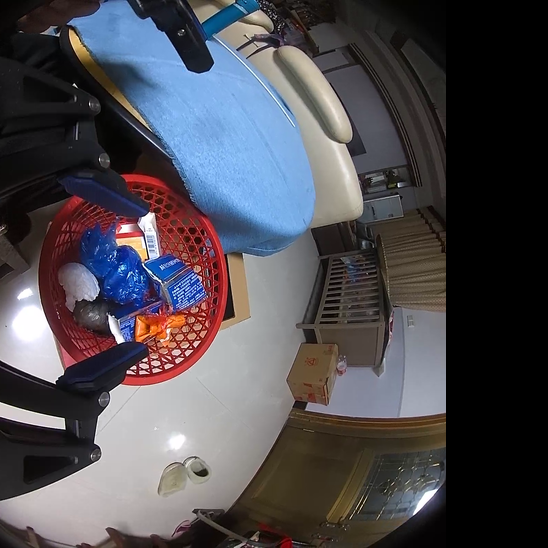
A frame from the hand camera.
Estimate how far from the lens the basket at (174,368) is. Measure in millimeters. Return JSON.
{"answer_mm": 237}
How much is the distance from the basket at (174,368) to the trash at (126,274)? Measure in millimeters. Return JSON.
{"answer_mm": 128}
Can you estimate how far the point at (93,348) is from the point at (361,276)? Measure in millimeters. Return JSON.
{"answer_mm": 2395}
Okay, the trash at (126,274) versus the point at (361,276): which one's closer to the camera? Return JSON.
{"answer": "trash at (126,274)"}
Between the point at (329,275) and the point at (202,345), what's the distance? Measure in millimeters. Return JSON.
{"answer_mm": 2349}
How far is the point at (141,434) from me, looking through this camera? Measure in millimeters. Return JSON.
{"answer_mm": 713}
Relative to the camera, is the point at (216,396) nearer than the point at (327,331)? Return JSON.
{"answer": true}
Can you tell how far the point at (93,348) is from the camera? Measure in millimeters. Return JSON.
{"answer_mm": 212}
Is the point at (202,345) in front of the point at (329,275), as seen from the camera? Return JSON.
{"answer": true}
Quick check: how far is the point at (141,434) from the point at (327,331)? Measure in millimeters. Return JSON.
{"answer_mm": 1674}
